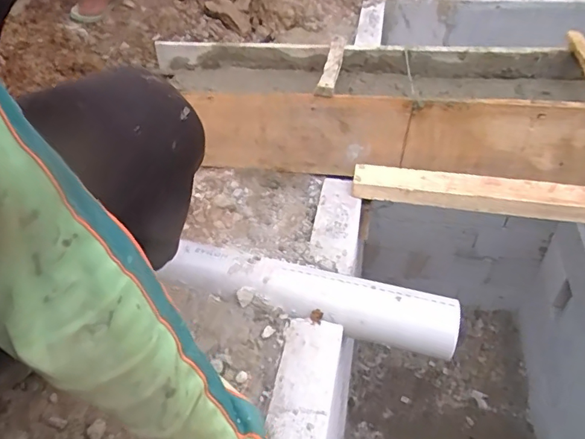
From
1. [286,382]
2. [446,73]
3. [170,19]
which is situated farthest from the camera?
[170,19]

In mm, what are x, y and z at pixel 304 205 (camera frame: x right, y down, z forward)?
(21, -26, 860)

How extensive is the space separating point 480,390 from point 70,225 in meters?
2.244

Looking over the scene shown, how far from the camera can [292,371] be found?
630 mm

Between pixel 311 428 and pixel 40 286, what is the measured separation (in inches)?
15.15

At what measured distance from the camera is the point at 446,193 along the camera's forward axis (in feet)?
2.685

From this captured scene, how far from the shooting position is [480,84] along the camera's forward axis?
38.89 inches

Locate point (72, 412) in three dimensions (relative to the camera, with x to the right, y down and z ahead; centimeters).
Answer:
(-26.7, 23.3, 58.7)

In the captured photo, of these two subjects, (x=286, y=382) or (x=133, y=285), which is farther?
(x=286, y=382)

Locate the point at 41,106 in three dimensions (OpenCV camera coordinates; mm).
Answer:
(-190, -86, 355)

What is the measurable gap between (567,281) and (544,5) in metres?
1.049

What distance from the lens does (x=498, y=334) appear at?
7.858 feet

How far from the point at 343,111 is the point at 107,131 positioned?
542 millimetres

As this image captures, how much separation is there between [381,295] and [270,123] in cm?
39.6

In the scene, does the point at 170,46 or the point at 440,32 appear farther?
the point at 440,32

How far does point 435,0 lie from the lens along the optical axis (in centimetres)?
152.9

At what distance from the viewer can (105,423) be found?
0.582m

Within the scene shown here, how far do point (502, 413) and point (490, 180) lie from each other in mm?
1672

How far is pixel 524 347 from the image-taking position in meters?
2.211

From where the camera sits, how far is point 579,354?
190.0 centimetres

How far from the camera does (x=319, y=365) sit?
2.066ft

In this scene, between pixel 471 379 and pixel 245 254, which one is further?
pixel 471 379

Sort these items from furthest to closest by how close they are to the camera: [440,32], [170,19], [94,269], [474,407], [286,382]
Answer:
[474,407], [440,32], [170,19], [286,382], [94,269]
